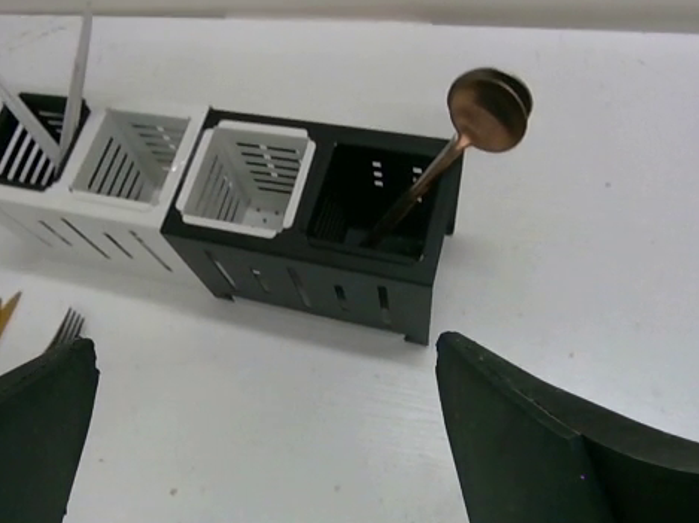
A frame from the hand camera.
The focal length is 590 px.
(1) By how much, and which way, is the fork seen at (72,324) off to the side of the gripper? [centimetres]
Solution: 19.0 cm left
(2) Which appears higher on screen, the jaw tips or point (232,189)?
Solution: Point (232,189)
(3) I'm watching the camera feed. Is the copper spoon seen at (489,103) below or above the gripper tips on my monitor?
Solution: Above
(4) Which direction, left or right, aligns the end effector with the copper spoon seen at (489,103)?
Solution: Right
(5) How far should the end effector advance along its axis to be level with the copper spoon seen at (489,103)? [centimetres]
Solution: 20.5 cm
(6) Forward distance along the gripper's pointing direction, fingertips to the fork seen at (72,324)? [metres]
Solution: 0.231 m
